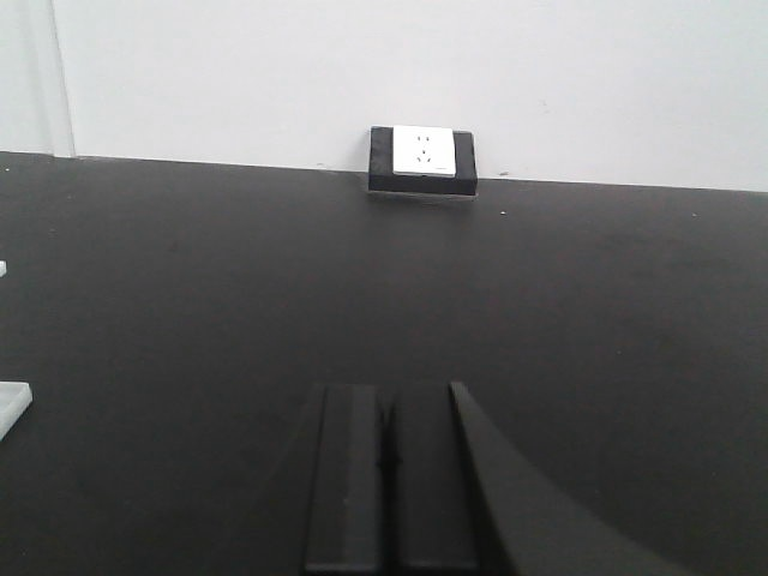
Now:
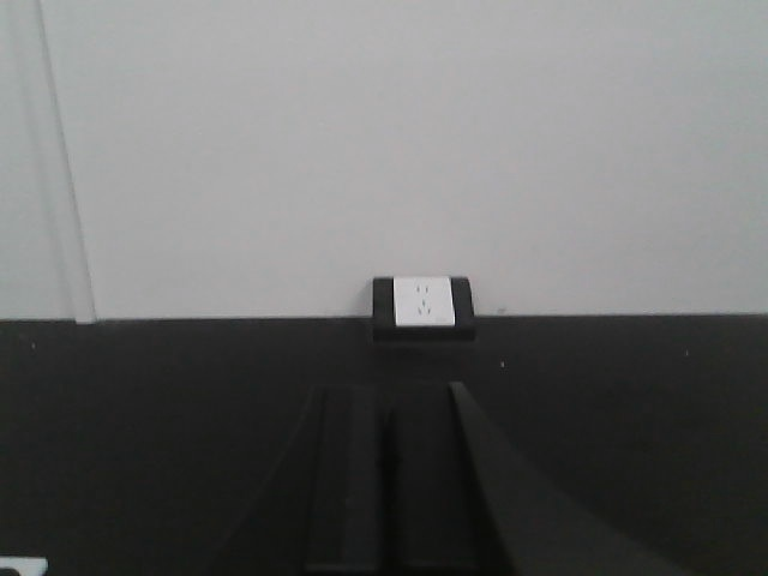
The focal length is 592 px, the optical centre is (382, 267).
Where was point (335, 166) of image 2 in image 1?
out of view
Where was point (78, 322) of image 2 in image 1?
[56, 156]
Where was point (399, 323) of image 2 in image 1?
[396, 170]
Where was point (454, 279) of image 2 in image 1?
[457, 133]
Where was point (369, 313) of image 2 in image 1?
[365, 165]
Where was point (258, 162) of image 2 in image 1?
out of view
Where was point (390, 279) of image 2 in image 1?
[390, 128]
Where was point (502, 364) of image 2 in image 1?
[502, 212]
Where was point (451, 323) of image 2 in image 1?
[451, 173]
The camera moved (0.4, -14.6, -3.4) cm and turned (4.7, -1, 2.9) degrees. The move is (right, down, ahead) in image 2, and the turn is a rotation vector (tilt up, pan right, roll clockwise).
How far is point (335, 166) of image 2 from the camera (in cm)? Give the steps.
In image 1: out of view, so can't triangulate
Depth by eye ≈ 84.1 cm
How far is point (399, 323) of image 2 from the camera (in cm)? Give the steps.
In image 1: (396, 170)
Lens distortion: small
With the camera's turn undone = (396, 170) rotated by (-4.7, 1, -2.9) degrees = (402, 218)
Shift in y = 218 - 323 = -105 px
Pixels from centre = 218 - 267 = -49 px
Depth = (focal length * move down - pixels from centre * move ahead) / shift = (592 * (-14.6) - (-49) * (-3.4)) / (-105) = (-8643.2 - 166.6) / (-105) = -8809.8 / (-105) = 83.9 cm
